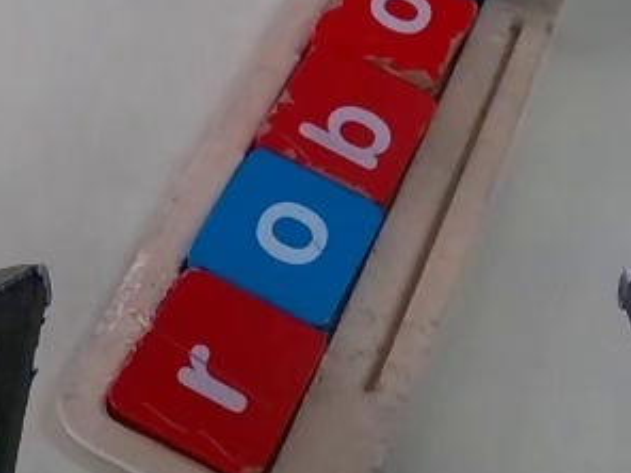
- pixel of the wooden tray: (442,265)
- d(pixel (239,205), pixel (101,52)): 5.5 centimeters
